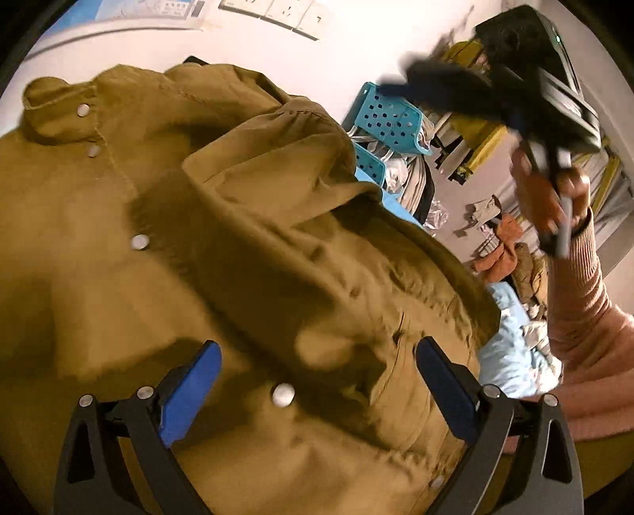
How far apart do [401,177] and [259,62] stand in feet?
2.05

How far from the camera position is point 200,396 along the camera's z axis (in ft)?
0.26

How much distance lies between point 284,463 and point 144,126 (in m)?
0.31

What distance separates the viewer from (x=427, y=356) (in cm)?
9.7

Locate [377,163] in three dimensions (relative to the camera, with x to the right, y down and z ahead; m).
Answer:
(0.192, -0.340, 0.723)

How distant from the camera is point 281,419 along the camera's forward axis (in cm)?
12.2

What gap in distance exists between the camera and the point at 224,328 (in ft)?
0.46

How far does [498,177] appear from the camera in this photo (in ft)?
3.99

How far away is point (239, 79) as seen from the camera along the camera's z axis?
239mm

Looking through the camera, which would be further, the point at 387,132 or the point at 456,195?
the point at 456,195

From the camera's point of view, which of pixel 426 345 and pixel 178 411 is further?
pixel 426 345

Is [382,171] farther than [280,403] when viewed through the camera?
Yes

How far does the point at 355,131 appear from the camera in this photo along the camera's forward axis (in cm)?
74.2

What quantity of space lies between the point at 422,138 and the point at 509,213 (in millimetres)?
1350

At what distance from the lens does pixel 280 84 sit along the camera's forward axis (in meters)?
0.39

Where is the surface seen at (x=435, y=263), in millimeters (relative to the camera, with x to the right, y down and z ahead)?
(130, -6, 249)

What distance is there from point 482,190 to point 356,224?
1.64 m
